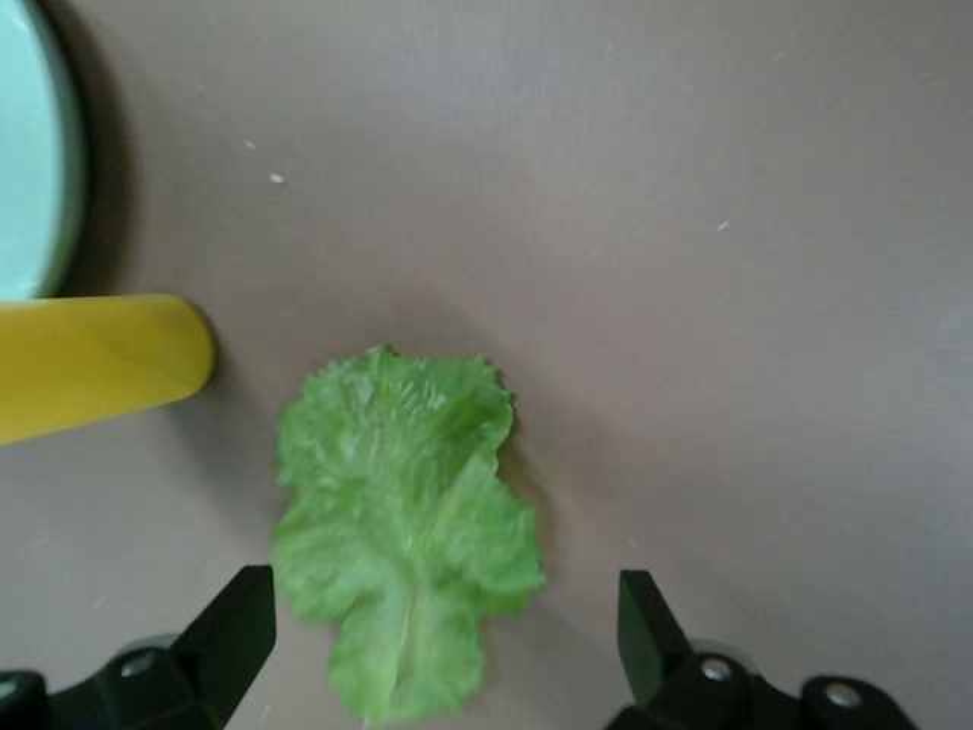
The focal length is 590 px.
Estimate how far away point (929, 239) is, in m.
0.174
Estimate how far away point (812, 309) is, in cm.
18.6
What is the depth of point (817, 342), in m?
0.187
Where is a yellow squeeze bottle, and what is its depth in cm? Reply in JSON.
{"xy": [85, 358], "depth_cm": 19.4}
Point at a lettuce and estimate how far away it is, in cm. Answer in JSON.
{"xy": [403, 543], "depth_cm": 23.2}
